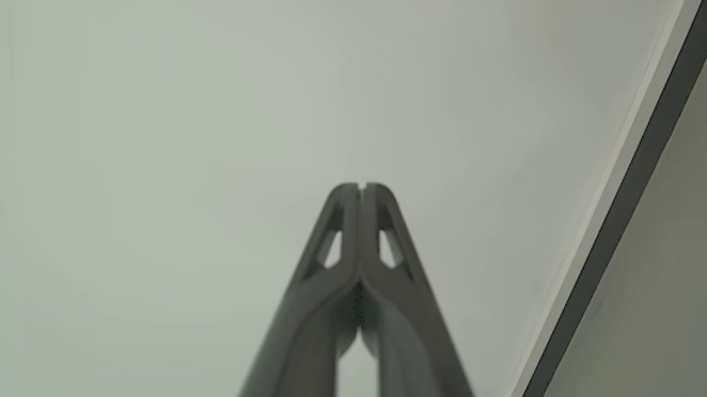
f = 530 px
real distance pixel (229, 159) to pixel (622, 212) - 56.9 centimetres
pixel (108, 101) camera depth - 64.6 centimetres
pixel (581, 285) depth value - 83.3 centimetres
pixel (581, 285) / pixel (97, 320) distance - 76.8 centimetres
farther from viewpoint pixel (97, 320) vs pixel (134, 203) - pixel (97, 320)
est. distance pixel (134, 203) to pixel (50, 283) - 20.6 centimetres
